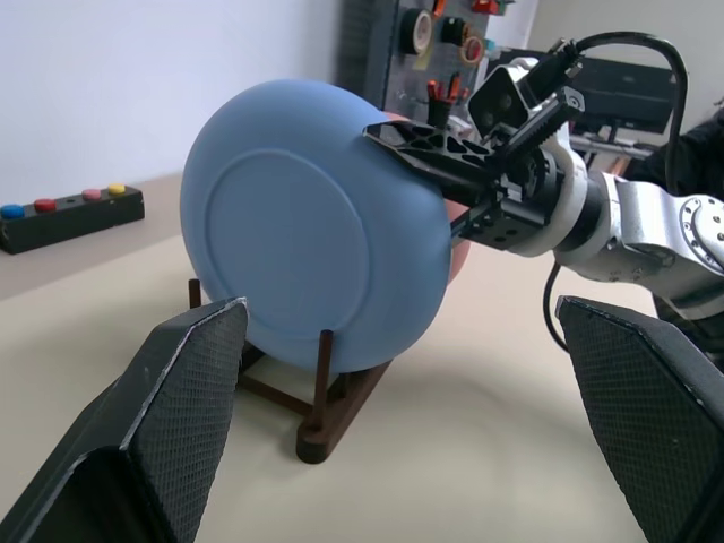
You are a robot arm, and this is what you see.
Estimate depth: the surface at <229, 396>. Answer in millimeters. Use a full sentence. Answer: The camera is separated from the surface at <229, 396> by 90 mm.
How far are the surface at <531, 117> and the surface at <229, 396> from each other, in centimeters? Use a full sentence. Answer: The actual distance between the surface at <531, 117> and the surface at <229, 396> is close to 22.9 cm.
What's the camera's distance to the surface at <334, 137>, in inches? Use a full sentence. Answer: The distance between the lens and the surface at <334, 137> is 9.3 in.
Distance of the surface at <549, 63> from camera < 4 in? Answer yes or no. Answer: no
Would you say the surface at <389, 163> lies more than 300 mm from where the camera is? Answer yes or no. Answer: no
